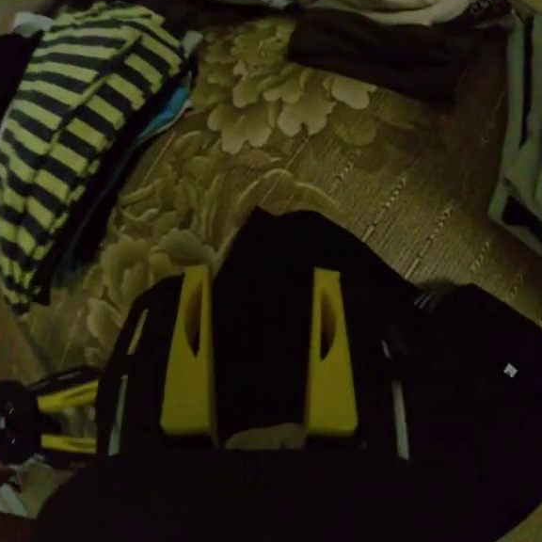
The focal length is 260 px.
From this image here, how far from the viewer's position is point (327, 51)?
0.715 ft

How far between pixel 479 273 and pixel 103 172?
376 millimetres

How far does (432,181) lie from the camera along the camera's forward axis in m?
0.211

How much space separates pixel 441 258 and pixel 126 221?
0.344 metres

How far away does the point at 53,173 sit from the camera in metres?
0.184

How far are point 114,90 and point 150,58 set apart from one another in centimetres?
4.8

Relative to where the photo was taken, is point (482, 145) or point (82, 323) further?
point (82, 323)

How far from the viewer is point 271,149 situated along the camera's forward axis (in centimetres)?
24.9

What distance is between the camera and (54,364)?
0.333 metres

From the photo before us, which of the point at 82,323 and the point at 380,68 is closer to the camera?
the point at 380,68

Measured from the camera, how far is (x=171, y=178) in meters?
0.279

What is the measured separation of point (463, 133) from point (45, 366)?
2.197 feet

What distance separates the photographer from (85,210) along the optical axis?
23.5 cm

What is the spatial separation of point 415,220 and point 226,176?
187mm

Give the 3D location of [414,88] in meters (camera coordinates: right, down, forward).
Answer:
(0.142, -0.179, 0.204)

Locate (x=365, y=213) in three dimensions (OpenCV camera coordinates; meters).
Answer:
(0.084, -0.052, 0.225)

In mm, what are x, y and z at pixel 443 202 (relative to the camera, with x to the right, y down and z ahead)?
(157, -62, 208)

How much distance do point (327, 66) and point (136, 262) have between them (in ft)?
1.003

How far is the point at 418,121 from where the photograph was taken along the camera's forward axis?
213 mm

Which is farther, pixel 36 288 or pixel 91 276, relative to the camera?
pixel 91 276

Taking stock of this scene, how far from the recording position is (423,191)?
213 millimetres
